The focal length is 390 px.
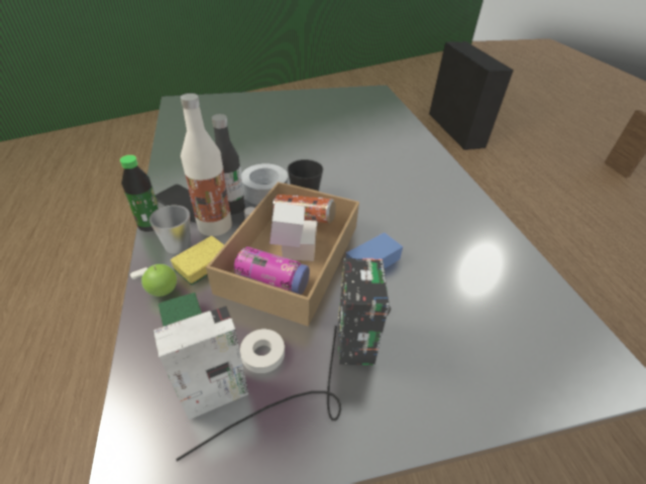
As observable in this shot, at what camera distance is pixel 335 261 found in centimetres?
77.9

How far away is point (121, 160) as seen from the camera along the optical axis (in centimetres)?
77.2

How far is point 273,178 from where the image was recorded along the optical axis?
101.5 cm

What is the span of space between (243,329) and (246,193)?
38.5 cm

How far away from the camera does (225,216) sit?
85.5 cm

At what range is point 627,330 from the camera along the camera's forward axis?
1.773 m

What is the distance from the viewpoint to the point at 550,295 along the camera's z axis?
30.42 inches

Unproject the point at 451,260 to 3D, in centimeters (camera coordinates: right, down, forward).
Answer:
(27.9, 4.0, 83.7)

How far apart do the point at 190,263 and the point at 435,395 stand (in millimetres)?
506

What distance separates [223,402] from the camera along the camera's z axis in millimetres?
583

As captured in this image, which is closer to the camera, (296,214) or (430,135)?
(296,214)

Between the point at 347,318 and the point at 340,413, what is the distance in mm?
151

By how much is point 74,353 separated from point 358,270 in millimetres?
1532

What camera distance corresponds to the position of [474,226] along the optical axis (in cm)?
92.7

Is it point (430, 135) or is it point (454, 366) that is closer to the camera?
point (454, 366)

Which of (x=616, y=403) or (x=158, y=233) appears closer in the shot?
(x=616, y=403)

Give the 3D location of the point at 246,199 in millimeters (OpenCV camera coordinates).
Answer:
(-191, -108, 969)

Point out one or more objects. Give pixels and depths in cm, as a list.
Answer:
- box (361, 311): 54.6 cm
- block (287, 225): 73.6 cm
- bottle (138, 193): 80.3 cm
- sponge (196, 260): 76.8 cm
